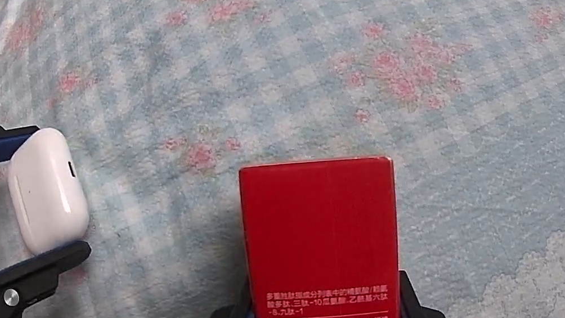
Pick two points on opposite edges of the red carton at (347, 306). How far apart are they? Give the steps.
Actual span ≈ 4.0 cm
Endpoints: (255, 314), (398, 303)
Apparent span = √((398 - 255)² + (314 - 303)²) = 143 px
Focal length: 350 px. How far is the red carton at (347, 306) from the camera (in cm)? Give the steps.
Distance from the camera = focal length × actual span / apparent span = 350 × 4.0 / 143 = 9.8 cm
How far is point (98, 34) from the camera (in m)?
0.15
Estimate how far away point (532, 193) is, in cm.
15.2
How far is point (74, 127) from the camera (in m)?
0.14
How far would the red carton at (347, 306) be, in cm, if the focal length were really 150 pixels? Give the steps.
Distance from the camera = focal length × actual span / apparent span = 150 × 4.0 / 143 = 4.2 cm
